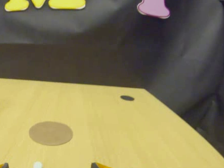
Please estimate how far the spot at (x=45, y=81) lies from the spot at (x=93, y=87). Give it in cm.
about 21.6 cm
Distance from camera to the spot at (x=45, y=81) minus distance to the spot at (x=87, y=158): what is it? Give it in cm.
about 42.9 cm
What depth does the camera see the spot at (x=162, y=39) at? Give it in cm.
about 68.7 cm
